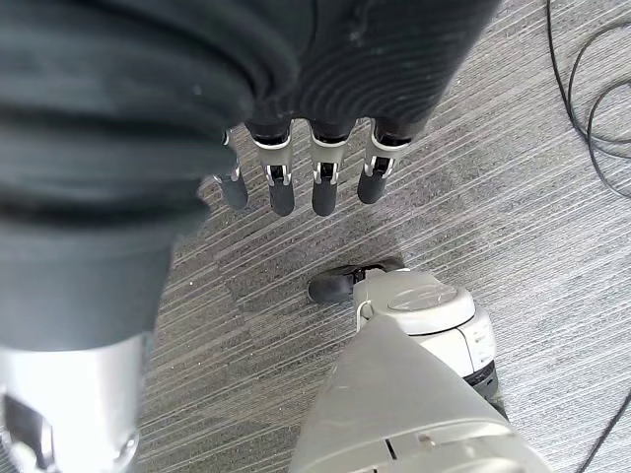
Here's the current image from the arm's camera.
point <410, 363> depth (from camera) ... 15.0 cm
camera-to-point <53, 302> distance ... 5.3 cm
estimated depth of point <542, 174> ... 52.8 cm
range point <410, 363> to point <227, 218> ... 54.6 cm
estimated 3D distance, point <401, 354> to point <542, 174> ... 54.5 cm
